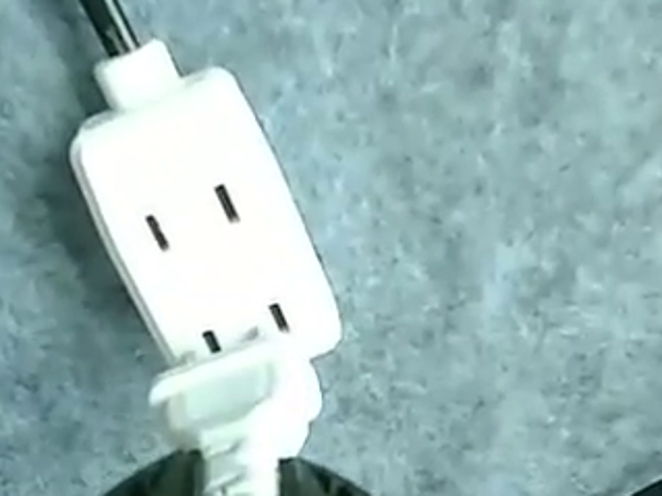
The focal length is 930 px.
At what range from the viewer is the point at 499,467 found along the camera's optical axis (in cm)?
18.5

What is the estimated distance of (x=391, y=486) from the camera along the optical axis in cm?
18.5

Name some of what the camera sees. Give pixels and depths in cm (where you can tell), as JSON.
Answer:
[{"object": "white plug", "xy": [237, 401]}, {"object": "outlet block", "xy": [196, 225], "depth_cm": 14.7}]

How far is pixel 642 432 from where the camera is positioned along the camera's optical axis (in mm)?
183

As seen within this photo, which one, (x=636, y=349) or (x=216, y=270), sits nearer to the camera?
(x=216, y=270)

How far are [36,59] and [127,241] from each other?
1.37 inches

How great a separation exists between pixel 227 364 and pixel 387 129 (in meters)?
0.05

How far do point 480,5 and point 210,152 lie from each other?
0.05 m

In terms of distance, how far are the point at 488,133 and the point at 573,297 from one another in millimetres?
35

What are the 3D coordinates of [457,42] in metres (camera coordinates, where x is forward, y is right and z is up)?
(0.157, 0.021, 0.034)

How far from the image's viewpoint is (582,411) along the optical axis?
0.18 metres

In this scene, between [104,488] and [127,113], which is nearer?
[127,113]

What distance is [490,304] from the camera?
0.17 metres

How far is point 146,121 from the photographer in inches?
5.69

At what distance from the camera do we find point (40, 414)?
0.577 feet

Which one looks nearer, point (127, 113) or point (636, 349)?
point (127, 113)

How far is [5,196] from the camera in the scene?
0.532ft

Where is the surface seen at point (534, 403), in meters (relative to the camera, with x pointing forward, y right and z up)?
(0.180, 0.039, -0.030)
